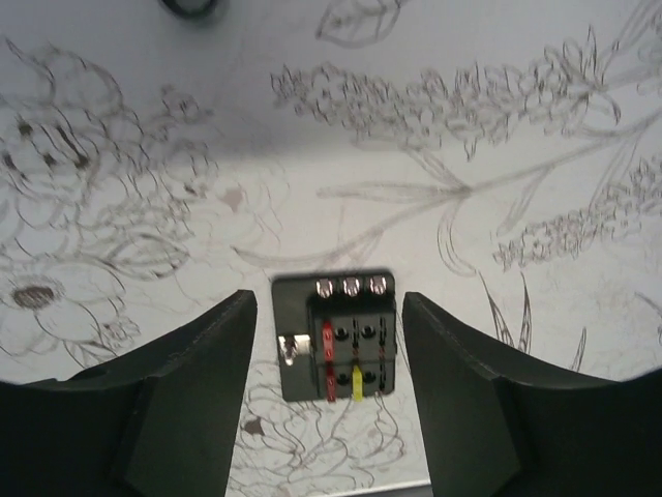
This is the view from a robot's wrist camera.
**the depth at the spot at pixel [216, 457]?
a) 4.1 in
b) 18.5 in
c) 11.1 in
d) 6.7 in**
a

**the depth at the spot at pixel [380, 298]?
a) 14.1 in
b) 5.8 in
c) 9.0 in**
c

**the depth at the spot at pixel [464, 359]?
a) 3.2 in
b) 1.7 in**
a

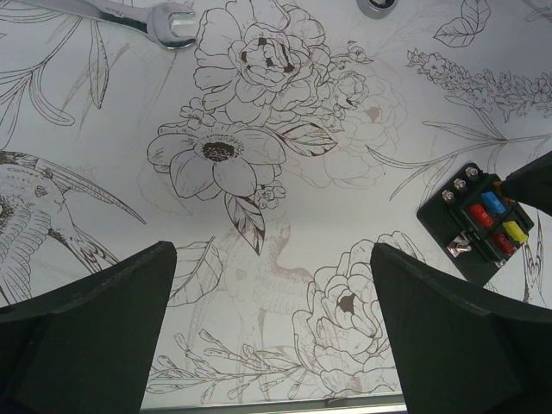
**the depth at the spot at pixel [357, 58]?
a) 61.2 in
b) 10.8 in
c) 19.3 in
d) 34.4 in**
b

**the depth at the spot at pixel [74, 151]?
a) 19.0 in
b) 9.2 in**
b

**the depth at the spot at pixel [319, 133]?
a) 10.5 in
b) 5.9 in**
a

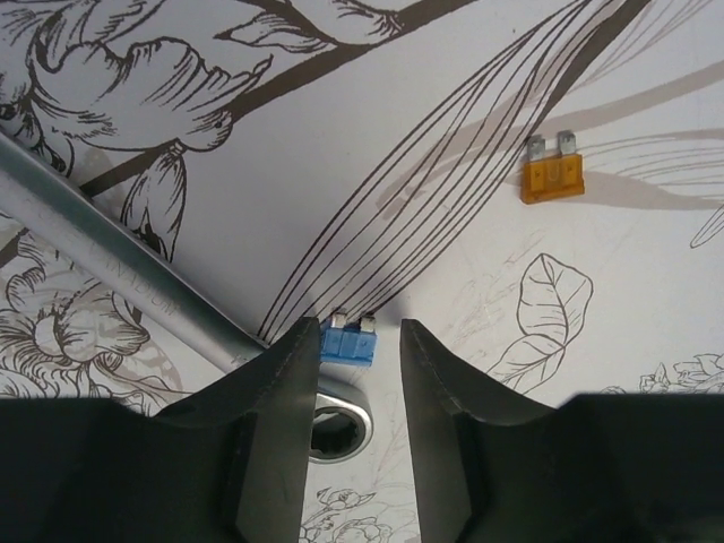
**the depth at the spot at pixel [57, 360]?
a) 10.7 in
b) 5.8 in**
b

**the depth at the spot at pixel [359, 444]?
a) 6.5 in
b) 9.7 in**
a

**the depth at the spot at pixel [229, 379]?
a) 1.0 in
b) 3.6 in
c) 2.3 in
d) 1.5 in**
b

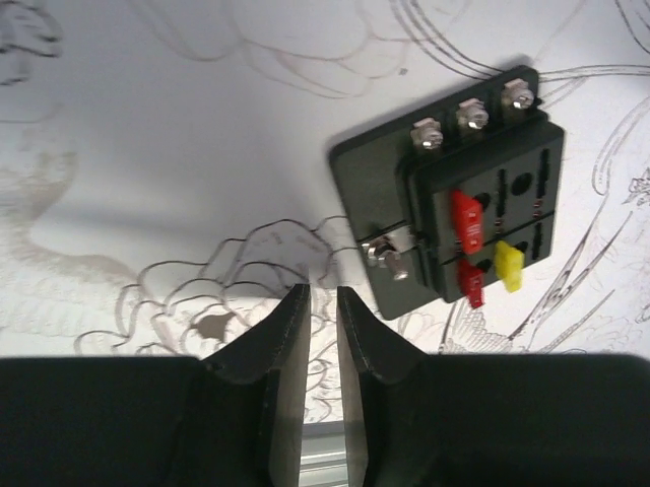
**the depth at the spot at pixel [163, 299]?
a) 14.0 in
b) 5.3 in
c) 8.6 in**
b

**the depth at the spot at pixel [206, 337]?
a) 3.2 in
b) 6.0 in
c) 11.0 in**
b

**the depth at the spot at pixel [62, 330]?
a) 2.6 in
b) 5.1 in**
b

